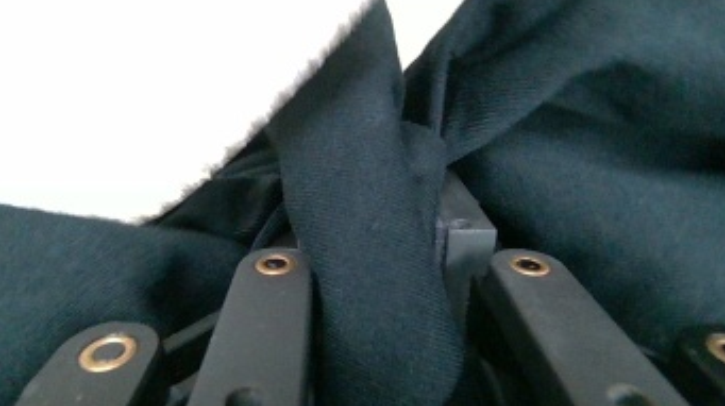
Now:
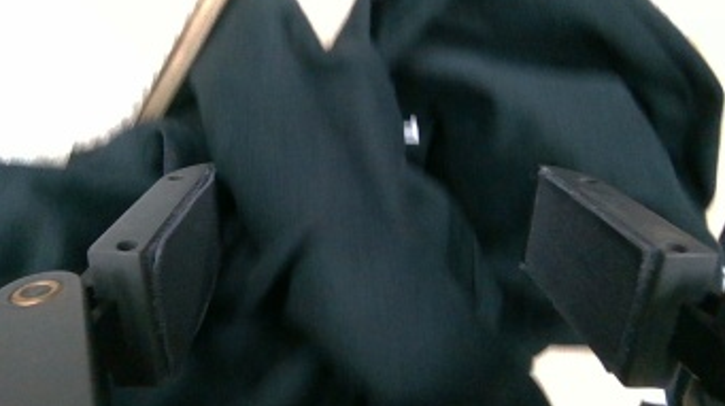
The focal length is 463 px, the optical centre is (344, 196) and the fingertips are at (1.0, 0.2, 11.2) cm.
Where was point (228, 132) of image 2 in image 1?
[323, 206]
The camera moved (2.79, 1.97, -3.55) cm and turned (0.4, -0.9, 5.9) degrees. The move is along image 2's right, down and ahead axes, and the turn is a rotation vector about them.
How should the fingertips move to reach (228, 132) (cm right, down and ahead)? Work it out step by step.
Match in image 1: (323, 206)
Lens distortion: small
With the camera's turn undone = (323, 206) rotated by (-0.4, 0.9, -5.9) degrees = (332, 211)
Parallax in x = 332 - 228 = 104 px
Pixels from centre = 332 - 344 = -12 px
Depth = (focal length * move right - pixels from centre * move ahead) / parallax = (463 * 2.79 - (-12) * (-3.55)) / 104 = (1291.77 - 42.6) / 104 = 1249.17 / 104 = 12.0 cm
Right of the camera = (x - centre x) * depth / focal length = (228 - 344) * 12.0 / 463 = -3.0 cm
Down from the camera = (y - centre y) * depth / focal length = (132 - 196) * 12.0 / 463 = -1.7 cm
Offset = (right, down, depth) - fingertips = (-3.0, -1.7, 12.0) - (1.0, 0.2, 11.2) = (-4.0, -1.9, 0.8) cm
Is that point where the fingertips would close? maybe
